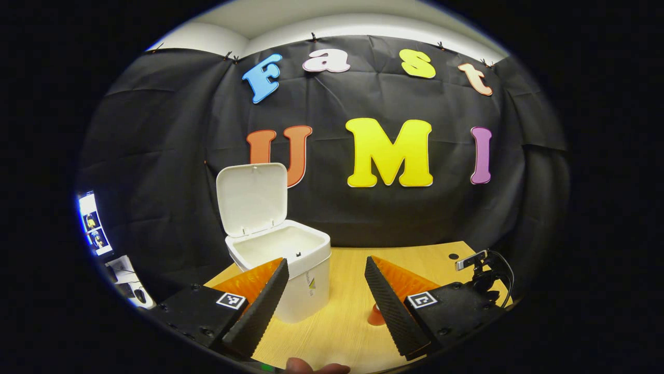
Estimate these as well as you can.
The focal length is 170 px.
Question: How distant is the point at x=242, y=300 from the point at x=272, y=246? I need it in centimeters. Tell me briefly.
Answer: Taking depth into account, the point at x=272, y=246 and the point at x=242, y=300 are 40.2 centimeters apart.

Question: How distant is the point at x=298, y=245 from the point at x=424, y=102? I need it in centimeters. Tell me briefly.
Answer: Taking depth into account, the point at x=424, y=102 and the point at x=298, y=245 are 79.1 centimeters apart.

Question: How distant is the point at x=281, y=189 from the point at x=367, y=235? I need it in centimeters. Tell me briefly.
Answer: Taking depth into account, the point at x=367, y=235 and the point at x=281, y=189 are 44.2 centimeters apart.

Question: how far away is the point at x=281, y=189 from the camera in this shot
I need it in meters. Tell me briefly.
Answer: The camera sees the point at x=281, y=189 at a depth of 0.444 meters.

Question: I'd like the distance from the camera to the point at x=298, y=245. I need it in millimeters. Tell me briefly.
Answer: In camera coordinates, the point at x=298, y=245 has a depth of 463 millimeters.

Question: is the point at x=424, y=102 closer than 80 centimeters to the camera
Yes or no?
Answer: Yes

